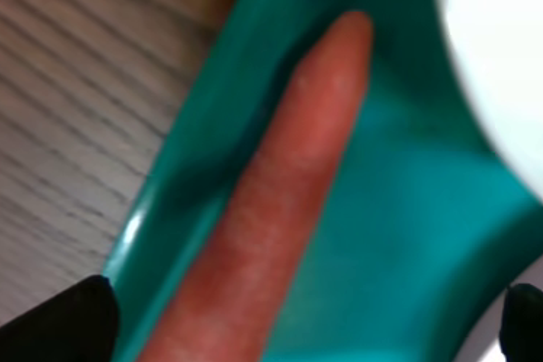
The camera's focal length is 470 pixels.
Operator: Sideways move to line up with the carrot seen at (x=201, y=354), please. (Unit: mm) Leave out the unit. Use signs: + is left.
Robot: +25
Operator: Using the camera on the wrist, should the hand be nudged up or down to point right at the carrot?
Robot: down
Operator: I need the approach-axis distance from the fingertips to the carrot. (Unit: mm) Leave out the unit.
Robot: 7
